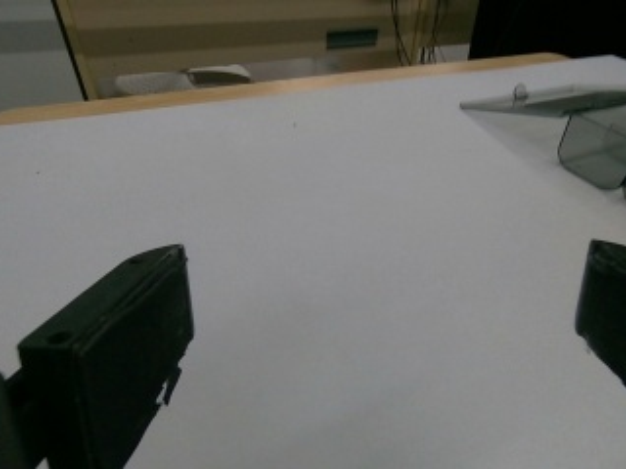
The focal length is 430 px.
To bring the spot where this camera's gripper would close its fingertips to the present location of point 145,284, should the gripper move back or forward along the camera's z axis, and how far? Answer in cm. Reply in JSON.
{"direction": "back", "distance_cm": 3.7}

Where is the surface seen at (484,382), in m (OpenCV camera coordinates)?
(0.076, 0.066, 0.184)

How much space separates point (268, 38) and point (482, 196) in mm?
1296

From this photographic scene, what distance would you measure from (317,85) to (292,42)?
3.449ft

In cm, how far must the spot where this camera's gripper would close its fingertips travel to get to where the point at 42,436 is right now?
7.8

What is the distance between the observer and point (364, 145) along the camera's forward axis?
360mm

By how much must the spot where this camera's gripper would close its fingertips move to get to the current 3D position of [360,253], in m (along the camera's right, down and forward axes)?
(0.012, 0.003, 0.138)

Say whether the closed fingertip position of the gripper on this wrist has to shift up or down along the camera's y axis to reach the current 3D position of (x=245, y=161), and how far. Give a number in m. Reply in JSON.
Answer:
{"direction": "up", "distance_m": 0.065}

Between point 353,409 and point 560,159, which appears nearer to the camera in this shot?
point 353,409

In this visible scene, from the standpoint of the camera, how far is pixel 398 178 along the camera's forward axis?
318mm

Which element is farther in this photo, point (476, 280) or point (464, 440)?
point (476, 280)

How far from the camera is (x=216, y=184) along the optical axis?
0.306 metres

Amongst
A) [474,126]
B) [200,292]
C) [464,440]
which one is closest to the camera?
[464,440]

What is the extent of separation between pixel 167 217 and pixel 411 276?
157 millimetres

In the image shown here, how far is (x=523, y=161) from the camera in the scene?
1.130 ft

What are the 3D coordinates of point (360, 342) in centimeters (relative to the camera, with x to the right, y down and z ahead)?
(2.3, 5.1, 20.0)

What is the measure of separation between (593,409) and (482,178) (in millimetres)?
189

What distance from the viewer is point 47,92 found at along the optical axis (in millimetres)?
1230

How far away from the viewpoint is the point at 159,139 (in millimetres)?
360

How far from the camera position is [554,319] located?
8.34 inches

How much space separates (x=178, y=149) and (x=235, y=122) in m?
0.065

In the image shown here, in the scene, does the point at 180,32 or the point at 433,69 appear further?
the point at 180,32

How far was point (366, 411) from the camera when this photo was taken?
0.570ft

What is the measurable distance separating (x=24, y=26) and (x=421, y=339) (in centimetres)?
135.5

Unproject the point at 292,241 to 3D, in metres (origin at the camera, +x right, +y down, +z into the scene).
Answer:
(-0.012, 0.004, 0.258)

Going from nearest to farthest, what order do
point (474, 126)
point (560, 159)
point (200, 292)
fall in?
point (200, 292) → point (560, 159) → point (474, 126)

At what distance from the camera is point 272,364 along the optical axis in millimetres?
191
